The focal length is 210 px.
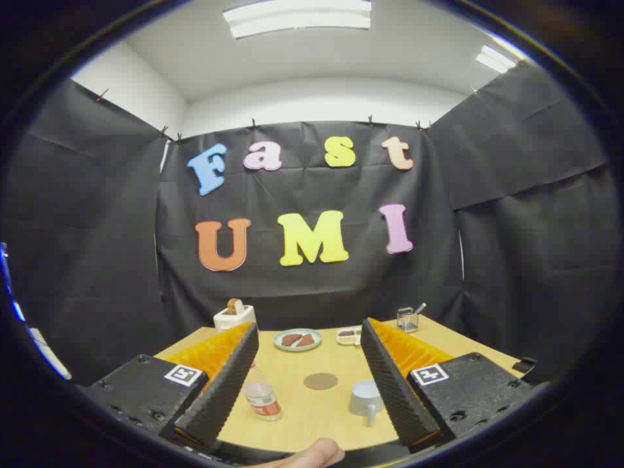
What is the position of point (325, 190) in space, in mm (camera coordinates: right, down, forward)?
(78, -282, 1169)

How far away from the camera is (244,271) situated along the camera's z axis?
1.023 m

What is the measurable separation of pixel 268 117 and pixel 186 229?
3.524ft

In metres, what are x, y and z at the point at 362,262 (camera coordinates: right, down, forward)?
(0.259, 0.165, 1.065)

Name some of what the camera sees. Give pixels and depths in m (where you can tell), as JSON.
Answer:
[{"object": "wire holder", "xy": [407, 320]}, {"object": "white toaster", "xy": [234, 320], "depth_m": 0.682}, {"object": "wooden table", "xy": [303, 416]}, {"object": "round brown coaster", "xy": [320, 381], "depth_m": 0.453}, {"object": "plate", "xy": [297, 340], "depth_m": 0.743}, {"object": "small clear bottle", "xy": [262, 398]}]

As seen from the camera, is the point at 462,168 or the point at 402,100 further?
the point at 402,100

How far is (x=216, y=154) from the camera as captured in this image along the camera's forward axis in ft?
3.913

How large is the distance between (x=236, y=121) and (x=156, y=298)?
59.23 inches

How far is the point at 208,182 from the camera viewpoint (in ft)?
3.743

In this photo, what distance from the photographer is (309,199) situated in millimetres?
1150

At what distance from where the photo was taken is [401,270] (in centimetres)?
106.7

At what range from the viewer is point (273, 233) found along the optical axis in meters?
1.088

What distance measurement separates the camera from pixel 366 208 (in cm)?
114.8

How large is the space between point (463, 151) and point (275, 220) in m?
1.276

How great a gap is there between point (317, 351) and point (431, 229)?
0.987 m

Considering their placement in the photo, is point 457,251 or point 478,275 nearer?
point 478,275

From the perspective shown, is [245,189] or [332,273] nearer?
[332,273]

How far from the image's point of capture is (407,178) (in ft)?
3.935
